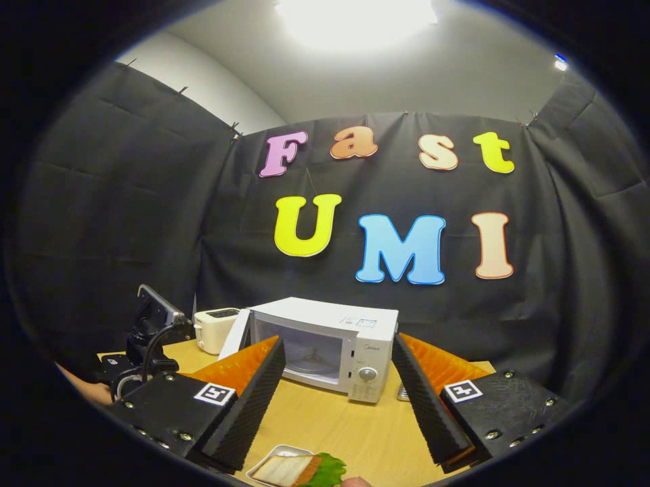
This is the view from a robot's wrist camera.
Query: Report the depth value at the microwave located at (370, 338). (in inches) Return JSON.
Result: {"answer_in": 16.0}
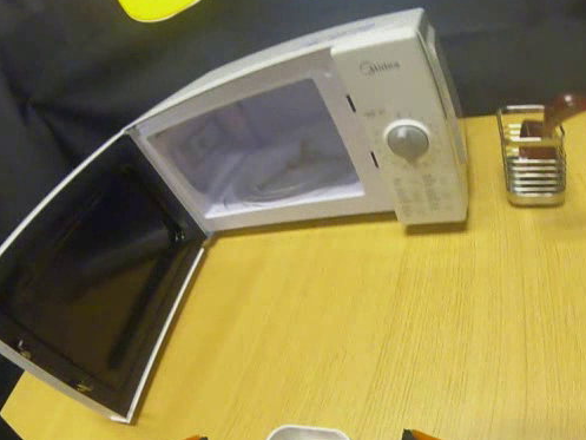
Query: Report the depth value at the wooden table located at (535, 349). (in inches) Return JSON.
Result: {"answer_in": 9.2}
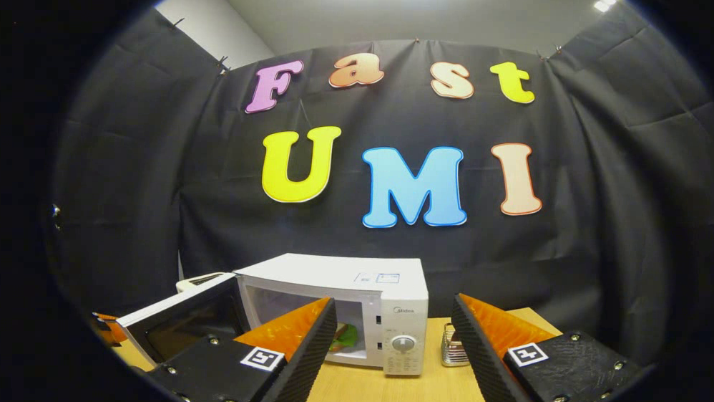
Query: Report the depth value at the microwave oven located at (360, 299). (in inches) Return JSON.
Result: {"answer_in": 13.6}
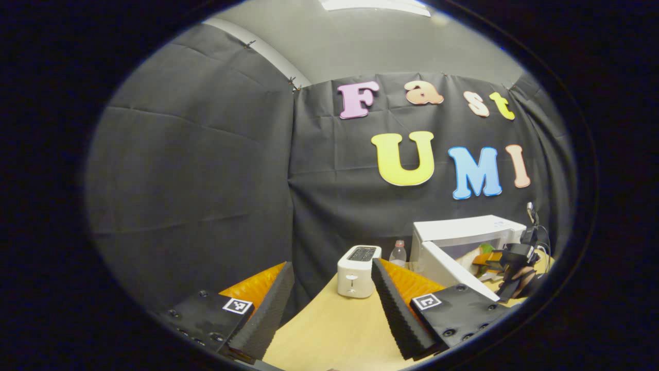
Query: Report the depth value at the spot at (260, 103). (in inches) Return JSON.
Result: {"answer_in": 31.5}
